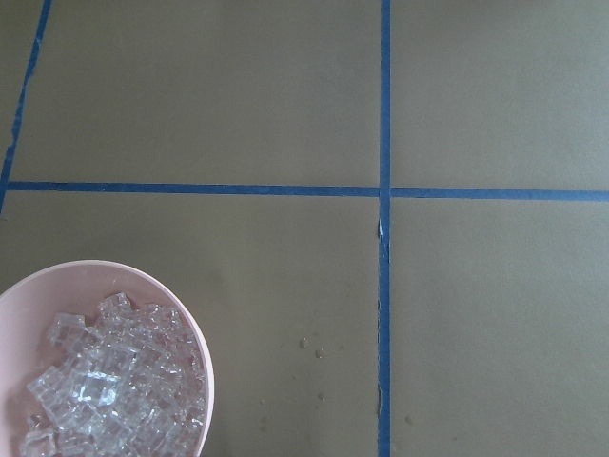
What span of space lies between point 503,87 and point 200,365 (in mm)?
402

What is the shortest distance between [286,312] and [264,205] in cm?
10.9

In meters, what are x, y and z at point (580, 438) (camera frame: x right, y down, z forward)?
(0.232, 0.178, 0.369)

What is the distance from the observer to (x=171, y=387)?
36.5 cm

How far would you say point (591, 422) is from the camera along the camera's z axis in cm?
37.1

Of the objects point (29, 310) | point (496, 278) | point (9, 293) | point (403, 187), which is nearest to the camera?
point (9, 293)

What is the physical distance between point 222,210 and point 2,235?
0.232m

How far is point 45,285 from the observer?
1.154ft

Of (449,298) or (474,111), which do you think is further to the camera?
(474,111)

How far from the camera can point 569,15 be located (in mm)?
470

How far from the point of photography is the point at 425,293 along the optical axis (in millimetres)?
408

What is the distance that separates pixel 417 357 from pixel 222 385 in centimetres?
17.8

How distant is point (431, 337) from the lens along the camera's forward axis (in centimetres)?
39.8

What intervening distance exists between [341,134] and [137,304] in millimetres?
256

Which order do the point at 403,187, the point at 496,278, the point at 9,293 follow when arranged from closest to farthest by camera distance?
the point at 9,293 < the point at 496,278 < the point at 403,187

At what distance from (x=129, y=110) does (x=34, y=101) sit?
0.114 metres

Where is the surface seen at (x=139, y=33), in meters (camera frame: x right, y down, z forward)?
(-0.191, -0.222, 0.505)

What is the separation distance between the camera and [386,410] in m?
0.385

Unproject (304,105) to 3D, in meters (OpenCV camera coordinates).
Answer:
(-0.001, -0.129, 0.466)

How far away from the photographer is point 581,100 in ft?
1.460

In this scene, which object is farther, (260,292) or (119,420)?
(260,292)

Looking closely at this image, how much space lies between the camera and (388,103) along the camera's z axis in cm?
45.9

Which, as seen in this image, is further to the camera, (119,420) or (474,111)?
(474,111)
